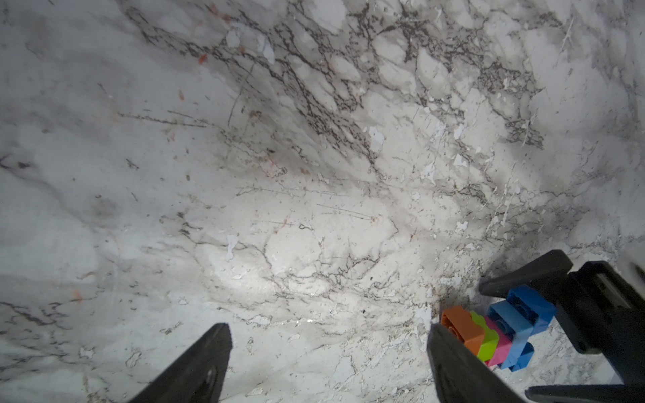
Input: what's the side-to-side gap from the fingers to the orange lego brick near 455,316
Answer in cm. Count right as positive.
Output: +12
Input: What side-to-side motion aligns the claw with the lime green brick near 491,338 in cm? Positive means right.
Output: +15
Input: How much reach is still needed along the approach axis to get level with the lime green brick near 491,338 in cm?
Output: 7
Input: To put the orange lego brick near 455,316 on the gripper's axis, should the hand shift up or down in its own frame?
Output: down
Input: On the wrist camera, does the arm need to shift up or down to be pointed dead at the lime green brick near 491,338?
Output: down
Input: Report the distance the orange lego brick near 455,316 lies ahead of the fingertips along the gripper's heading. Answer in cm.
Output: 8
